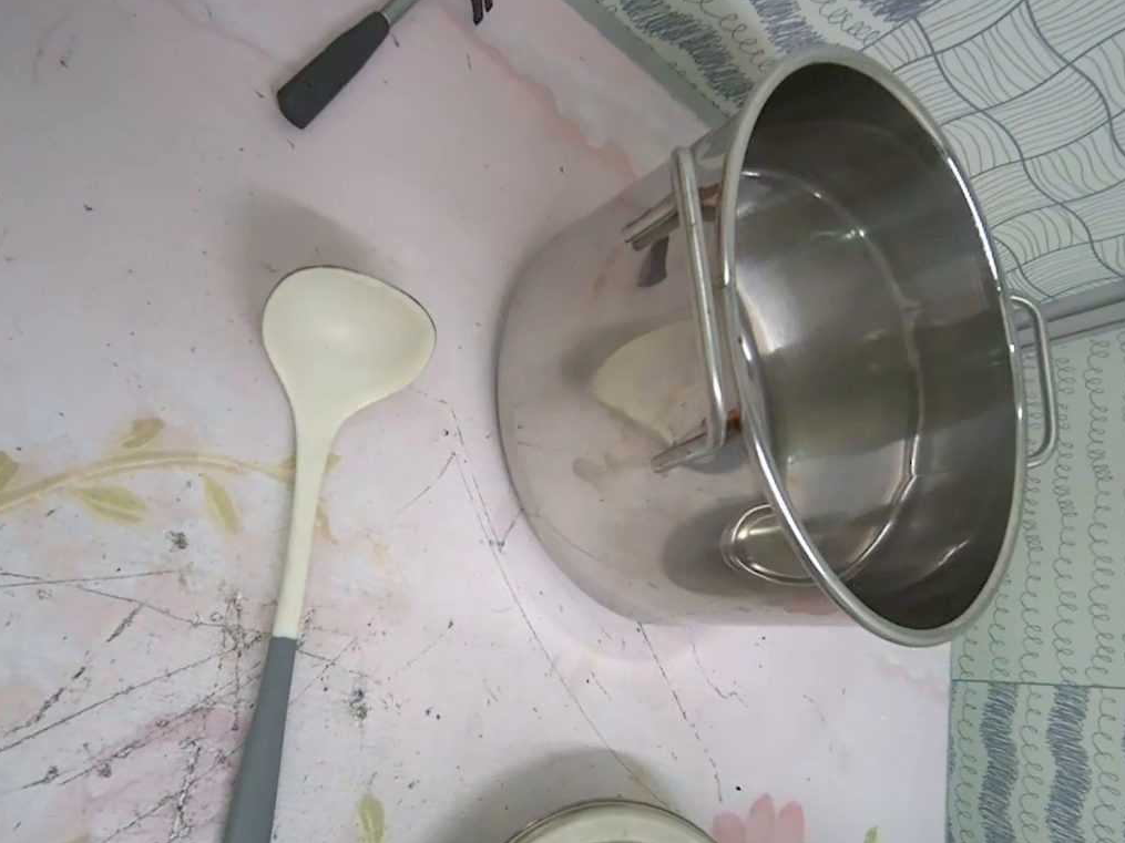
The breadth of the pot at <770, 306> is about 29.6 cm.
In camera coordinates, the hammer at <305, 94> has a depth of 36.5 cm.
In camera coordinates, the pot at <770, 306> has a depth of 52.2 cm.
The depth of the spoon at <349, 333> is 34.9 cm.
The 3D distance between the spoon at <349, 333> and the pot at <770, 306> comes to 31.9 cm.
